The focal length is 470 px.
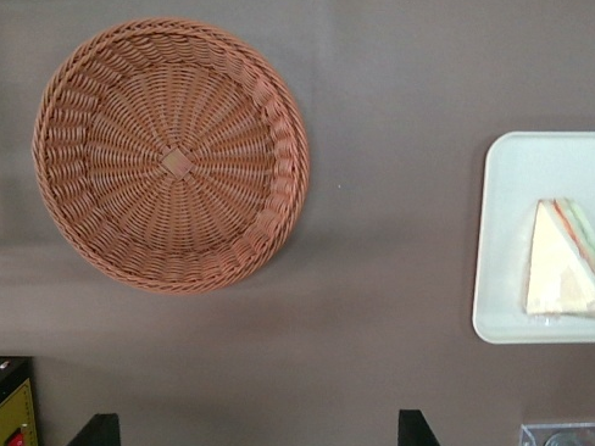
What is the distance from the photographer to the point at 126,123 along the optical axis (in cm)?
54.3

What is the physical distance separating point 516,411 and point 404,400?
15.6 centimetres

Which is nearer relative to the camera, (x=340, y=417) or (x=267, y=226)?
(x=267, y=226)

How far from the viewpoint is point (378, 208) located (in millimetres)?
577

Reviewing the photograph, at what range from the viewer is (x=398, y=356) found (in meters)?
0.612

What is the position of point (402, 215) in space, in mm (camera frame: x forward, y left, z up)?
(579, -128, 9)

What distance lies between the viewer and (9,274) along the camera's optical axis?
0.582m

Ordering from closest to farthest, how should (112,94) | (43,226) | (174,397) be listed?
(112,94) < (43,226) < (174,397)

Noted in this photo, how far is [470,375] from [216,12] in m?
0.548

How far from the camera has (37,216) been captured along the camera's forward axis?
1.870ft

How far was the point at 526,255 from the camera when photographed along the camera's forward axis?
58.9 cm

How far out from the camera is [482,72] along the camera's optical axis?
21.77 inches

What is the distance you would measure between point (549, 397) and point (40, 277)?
26.95 inches

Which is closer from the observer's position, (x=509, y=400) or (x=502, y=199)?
(x=502, y=199)

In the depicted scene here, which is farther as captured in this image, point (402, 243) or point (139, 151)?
point (402, 243)

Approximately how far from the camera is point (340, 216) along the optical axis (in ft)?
1.896

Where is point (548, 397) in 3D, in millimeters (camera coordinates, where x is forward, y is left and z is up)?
(628, -338, -237)

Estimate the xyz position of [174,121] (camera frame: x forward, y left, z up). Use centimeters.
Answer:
(54.4, 14.0, 11.6)

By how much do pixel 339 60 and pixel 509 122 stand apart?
0.697ft

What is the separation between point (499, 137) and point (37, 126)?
51.8cm

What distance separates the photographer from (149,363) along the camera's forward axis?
607 millimetres

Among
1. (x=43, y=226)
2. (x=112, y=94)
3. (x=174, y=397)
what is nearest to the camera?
(x=112, y=94)

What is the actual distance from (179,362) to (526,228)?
46.9 cm
